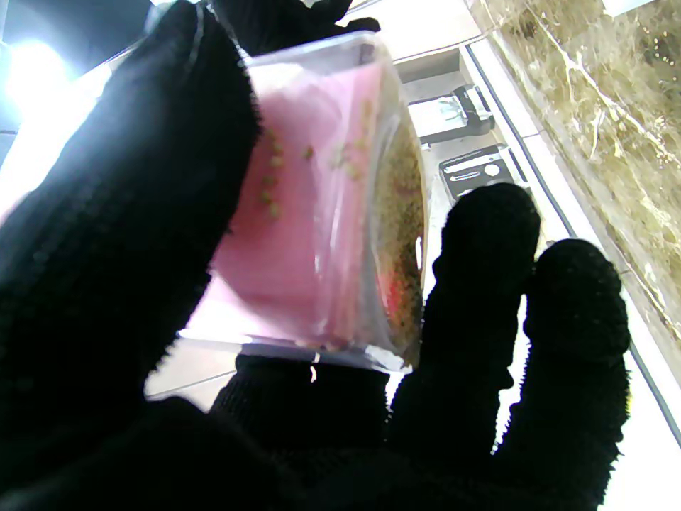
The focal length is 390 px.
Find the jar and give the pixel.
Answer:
[314, 213]

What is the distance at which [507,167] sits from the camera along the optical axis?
592 millimetres

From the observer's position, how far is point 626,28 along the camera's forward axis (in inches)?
11.20

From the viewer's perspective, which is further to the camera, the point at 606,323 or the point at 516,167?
the point at 516,167

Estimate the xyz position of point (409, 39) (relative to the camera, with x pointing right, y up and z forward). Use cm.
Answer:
(13.6, 43.3, 79.3)

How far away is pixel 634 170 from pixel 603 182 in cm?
6.6

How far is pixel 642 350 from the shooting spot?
0.45 meters

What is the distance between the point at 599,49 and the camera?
32.8 centimetres

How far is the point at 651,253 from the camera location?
37.9cm

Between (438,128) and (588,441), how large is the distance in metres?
0.61

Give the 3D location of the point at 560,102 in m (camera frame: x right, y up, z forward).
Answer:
(0.236, 0.165, 0.438)

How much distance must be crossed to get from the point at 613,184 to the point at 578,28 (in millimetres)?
146

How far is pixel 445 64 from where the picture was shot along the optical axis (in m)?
0.76

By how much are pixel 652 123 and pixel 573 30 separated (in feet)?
0.38

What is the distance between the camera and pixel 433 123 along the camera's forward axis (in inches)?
25.57

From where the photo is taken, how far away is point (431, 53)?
2.449 ft

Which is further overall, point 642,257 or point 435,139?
point 435,139
